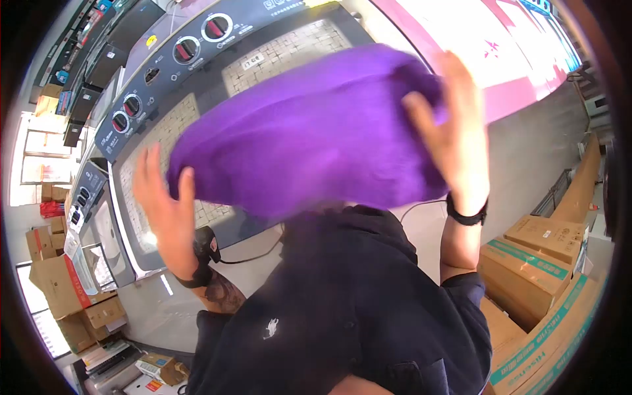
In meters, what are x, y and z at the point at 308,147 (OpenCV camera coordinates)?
(-0.001, -0.058, 0.253)

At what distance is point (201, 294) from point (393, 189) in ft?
1.142

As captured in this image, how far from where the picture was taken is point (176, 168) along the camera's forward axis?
0.249m

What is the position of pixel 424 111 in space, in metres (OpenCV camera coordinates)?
(0.123, -0.089, 0.180)

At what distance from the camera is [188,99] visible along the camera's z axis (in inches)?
15.43

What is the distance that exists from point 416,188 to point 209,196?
0.341 metres

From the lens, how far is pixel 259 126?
0.233 m

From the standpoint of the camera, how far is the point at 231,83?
366 millimetres

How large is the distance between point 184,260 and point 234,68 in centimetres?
39.4

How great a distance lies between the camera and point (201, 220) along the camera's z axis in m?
0.389

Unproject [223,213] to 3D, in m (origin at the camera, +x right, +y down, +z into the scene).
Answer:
(-0.175, 0.040, 0.380)

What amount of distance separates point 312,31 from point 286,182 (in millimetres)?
341

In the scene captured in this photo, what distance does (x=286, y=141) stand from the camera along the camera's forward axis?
250mm

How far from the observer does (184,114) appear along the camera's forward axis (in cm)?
38.9

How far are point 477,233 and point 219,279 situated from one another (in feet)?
1.421

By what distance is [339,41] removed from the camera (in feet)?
1.070

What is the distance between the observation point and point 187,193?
0.232 meters

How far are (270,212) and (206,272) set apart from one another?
144 millimetres
